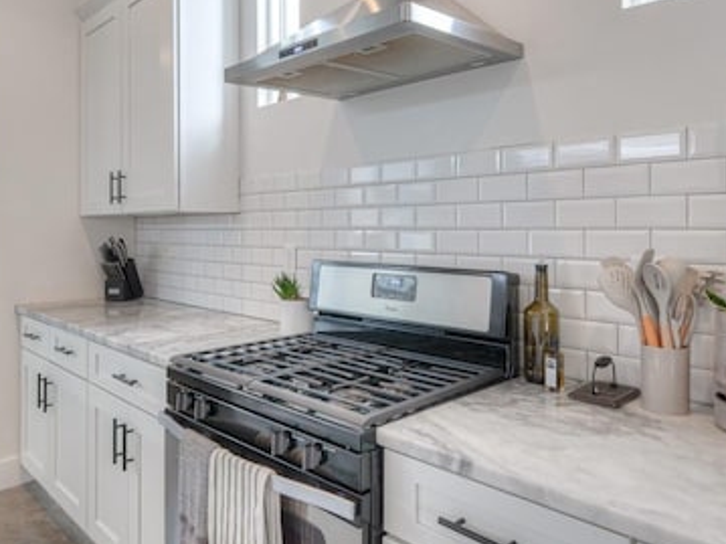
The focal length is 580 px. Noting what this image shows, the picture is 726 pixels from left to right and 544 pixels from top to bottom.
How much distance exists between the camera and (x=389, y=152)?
198 centimetres

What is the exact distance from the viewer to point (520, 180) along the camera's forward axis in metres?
1.65

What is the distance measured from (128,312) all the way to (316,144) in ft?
4.16

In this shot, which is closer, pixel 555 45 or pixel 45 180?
pixel 555 45

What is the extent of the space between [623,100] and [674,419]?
0.75m

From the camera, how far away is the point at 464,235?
179cm

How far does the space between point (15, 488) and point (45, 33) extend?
7.75 feet

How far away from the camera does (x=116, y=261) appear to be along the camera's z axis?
3.10 meters

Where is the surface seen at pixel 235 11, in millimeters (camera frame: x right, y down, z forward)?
(-593, -1213, 2577)

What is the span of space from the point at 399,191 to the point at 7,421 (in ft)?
7.82

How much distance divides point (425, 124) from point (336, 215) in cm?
51

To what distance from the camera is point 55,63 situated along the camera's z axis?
298 centimetres

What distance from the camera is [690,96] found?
52.8 inches

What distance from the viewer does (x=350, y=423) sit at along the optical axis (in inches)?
47.1

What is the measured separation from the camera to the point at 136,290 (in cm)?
317

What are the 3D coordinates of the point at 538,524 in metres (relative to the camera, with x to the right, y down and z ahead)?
(0.27, 0.39, 0.96)

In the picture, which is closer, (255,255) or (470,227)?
(470,227)

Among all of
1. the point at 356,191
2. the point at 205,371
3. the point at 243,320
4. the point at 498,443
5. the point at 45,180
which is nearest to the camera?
the point at 498,443

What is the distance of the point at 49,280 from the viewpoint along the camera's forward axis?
304 cm

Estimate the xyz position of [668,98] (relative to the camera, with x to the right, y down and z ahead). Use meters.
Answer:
(0.72, -0.41, 1.37)

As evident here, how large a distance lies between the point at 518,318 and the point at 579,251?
0.79 ft

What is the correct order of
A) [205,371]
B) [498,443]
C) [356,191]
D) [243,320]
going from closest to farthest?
[498,443], [205,371], [356,191], [243,320]

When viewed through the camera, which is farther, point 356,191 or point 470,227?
point 356,191
